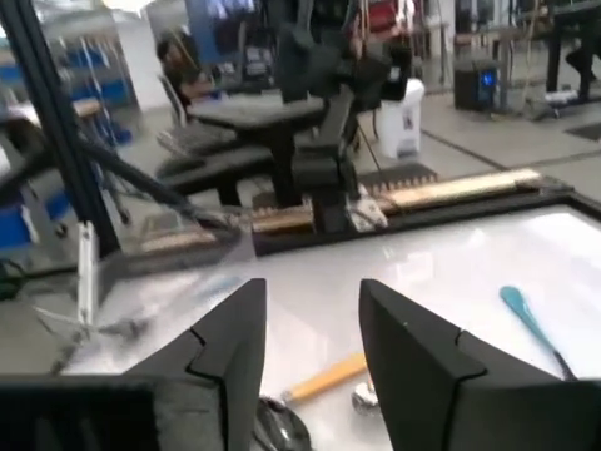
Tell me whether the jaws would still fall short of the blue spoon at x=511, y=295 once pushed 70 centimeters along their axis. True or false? False.
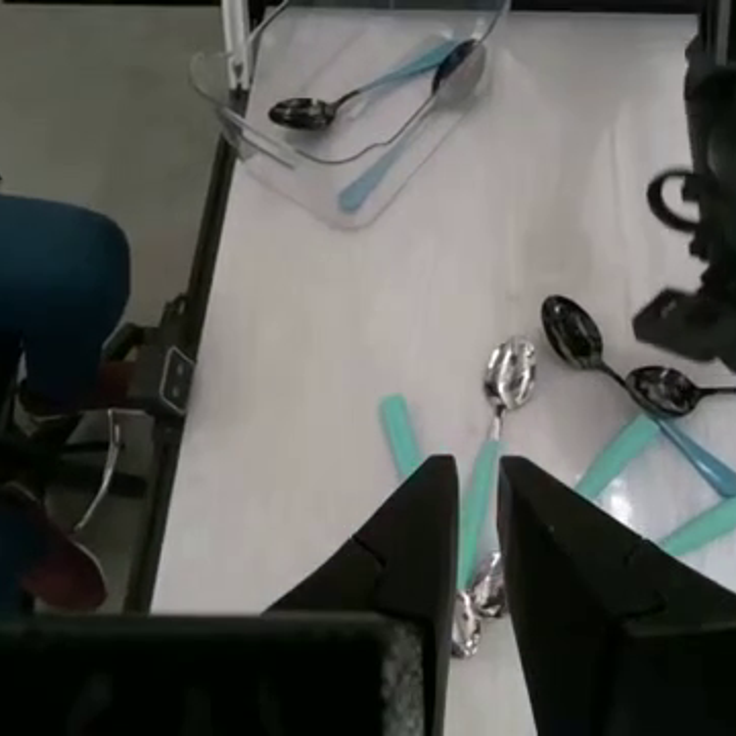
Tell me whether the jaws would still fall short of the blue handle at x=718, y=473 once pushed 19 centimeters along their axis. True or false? True.
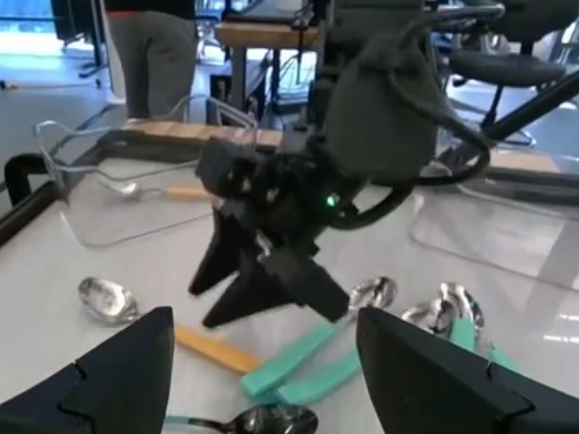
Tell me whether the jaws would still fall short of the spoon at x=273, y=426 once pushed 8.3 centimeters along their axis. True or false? True.
